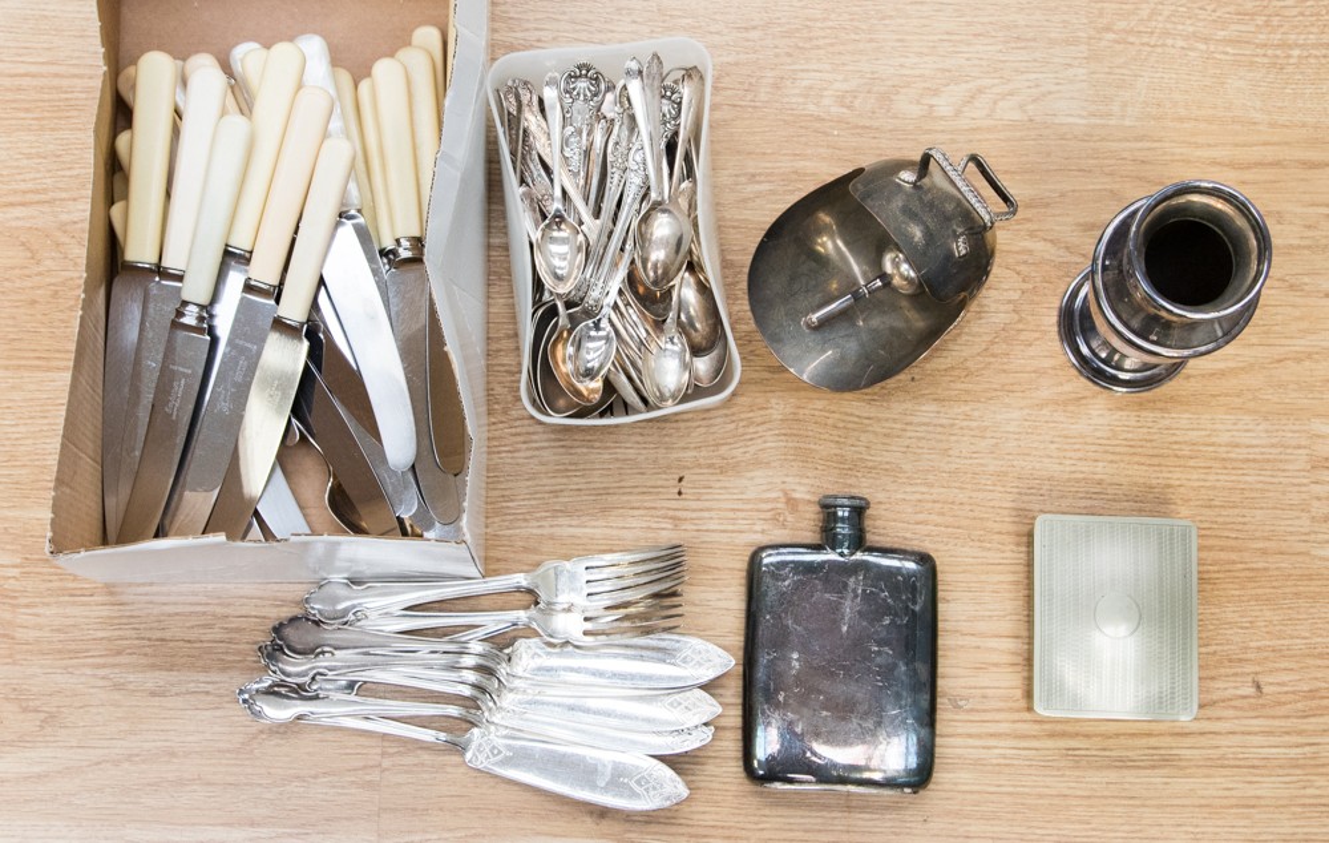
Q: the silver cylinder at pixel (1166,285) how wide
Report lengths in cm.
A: 7.6 cm or so.
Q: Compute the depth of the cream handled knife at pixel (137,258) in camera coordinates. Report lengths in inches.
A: Approximately 30.2 in.
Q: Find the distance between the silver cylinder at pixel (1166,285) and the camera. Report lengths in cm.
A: It's about 74.0 cm away.
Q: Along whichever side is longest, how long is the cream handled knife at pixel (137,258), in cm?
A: I'd guess 23.3 cm.
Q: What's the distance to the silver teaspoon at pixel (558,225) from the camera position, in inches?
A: About 29.5 in.
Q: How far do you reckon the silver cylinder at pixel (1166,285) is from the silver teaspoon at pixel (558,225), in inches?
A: They're about 11.2 in apart.
